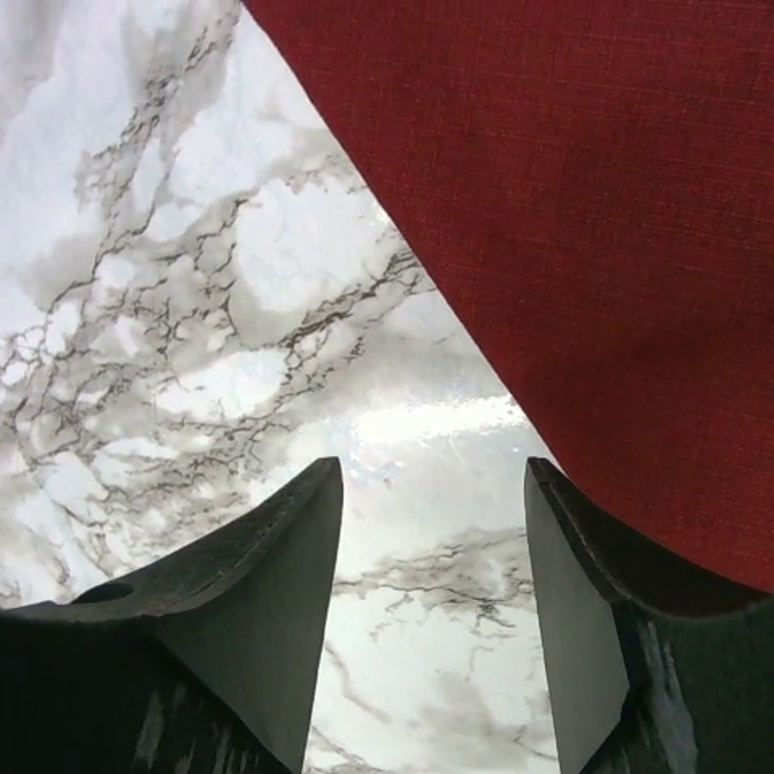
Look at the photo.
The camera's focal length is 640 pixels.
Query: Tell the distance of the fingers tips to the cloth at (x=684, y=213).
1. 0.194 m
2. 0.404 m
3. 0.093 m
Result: 3. 0.093 m
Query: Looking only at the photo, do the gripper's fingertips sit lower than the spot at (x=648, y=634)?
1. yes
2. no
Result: 2. no
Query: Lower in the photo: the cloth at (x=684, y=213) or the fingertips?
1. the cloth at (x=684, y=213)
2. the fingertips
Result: 2. the fingertips
